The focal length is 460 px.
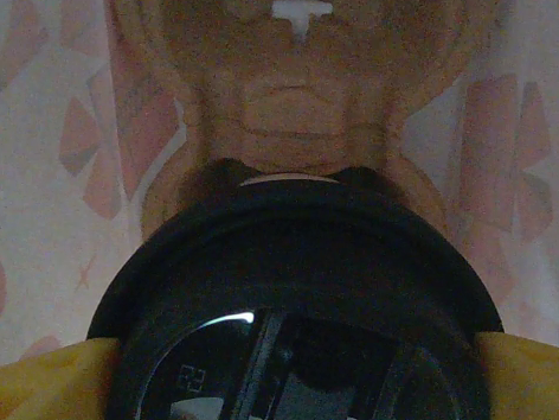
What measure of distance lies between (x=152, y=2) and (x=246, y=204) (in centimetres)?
7.5

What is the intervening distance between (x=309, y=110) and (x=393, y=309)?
0.266ft

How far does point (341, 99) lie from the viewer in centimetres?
14.0

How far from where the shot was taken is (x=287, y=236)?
3.37 inches

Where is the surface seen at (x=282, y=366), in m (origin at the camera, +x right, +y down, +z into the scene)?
(0.001, 0.027, 0.081)

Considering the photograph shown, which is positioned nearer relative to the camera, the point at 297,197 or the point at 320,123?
the point at 297,197

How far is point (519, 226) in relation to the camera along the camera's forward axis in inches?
4.94

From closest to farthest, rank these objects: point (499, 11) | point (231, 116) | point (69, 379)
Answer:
point (69, 379) → point (499, 11) → point (231, 116)

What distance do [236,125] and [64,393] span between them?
0.095 metres

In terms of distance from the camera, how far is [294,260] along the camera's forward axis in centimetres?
8.0

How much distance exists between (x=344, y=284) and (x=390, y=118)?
82 millimetres

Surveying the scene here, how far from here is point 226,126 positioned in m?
0.148

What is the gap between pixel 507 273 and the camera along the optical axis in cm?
13.3

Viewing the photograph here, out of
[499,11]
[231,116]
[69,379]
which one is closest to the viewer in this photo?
[69,379]

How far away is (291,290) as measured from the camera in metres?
0.074

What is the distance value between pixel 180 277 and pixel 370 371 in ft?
0.123

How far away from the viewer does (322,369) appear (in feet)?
0.268

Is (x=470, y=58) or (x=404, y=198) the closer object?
(x=470, y=58)

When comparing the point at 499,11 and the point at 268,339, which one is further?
the point at 499,11

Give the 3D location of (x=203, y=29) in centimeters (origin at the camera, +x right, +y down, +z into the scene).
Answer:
(-2.4, -5.8, 14.5)

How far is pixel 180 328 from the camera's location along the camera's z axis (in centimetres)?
7.7

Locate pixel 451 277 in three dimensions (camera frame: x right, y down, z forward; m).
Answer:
(0.034, 0.013, 0.092)

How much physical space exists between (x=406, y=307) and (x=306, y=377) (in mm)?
22
